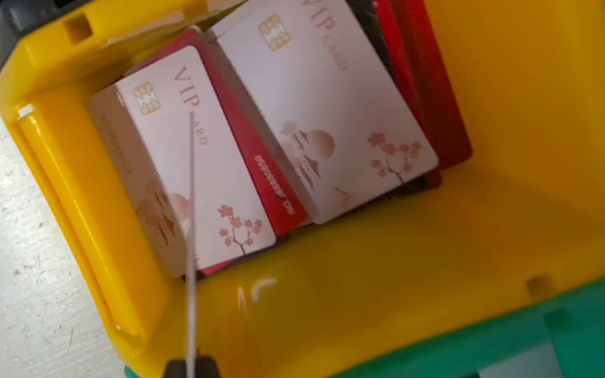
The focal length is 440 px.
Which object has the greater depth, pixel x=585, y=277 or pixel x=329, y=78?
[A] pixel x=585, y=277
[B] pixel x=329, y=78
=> [B]
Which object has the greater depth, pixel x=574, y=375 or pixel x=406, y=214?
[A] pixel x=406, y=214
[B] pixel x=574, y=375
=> [B]
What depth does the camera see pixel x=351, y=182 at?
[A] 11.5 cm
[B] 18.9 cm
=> [B]
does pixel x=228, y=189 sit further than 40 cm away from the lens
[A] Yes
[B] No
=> [B]
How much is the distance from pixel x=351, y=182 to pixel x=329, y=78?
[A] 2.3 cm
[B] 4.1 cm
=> [B]
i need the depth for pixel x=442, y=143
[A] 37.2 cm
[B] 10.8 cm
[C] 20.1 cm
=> [C]
